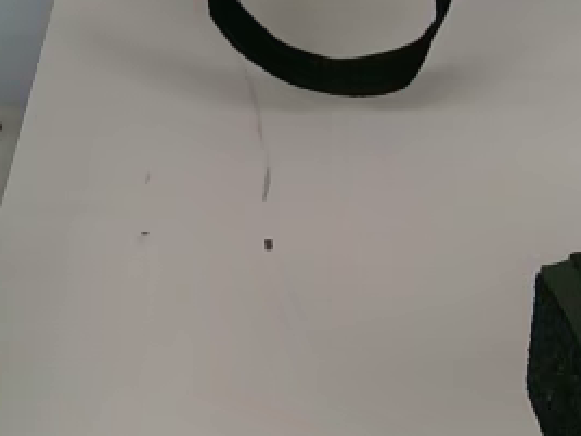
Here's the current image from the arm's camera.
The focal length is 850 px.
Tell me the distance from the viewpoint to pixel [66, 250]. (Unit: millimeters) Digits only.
395
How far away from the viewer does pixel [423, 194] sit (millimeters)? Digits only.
413
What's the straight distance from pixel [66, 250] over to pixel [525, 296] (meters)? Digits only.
0.21
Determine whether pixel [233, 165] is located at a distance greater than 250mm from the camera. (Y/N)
Y
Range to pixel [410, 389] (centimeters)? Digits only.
35
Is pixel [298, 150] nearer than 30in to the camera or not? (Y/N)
Y
